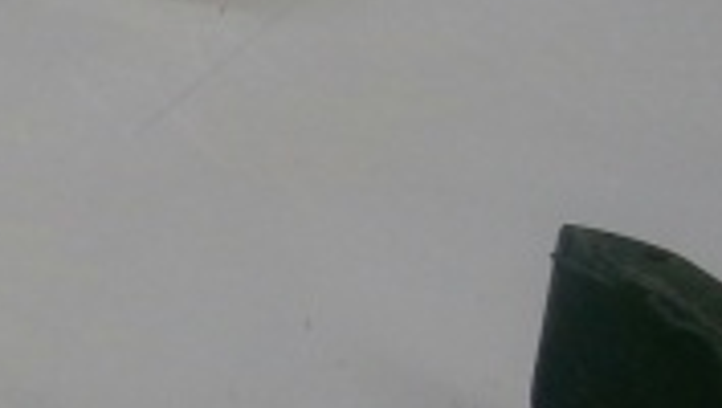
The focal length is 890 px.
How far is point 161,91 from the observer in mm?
252

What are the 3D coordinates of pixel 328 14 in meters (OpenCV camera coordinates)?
(-0.011, -0.059, 0.284)

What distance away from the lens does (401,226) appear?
203 mm

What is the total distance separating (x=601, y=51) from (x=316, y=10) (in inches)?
3.33

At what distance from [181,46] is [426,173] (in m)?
0.10

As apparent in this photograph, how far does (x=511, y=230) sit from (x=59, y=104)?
13.2 centimetres

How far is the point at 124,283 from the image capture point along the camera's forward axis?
0.19m

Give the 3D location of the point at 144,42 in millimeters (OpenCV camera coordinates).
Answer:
(-68, -51, 275)

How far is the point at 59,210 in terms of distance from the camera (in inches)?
8.28

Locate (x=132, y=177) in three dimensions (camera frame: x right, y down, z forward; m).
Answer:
(-0.058, -0.007, 0.220)

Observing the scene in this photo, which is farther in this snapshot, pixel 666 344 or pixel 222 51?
pixel 222 51

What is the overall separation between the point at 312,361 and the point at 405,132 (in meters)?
0.08

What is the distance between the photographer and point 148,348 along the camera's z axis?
0.17 meters

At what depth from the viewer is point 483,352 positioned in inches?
6.88

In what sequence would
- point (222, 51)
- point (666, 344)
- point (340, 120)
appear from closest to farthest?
point (666, 344)
point (340, 120)
point (222, 51)

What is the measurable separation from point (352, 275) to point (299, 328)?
0.02 meters

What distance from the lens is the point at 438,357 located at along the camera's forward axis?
0.17m

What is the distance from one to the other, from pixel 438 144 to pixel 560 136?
0.03 metres

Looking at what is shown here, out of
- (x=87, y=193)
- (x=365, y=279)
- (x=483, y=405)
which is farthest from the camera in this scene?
(x=87, y=193)

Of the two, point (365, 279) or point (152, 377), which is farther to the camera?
point (365, 279)

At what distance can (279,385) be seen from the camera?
0.550 feet

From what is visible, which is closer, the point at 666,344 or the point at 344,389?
the point at 666,344

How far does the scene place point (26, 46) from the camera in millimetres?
276
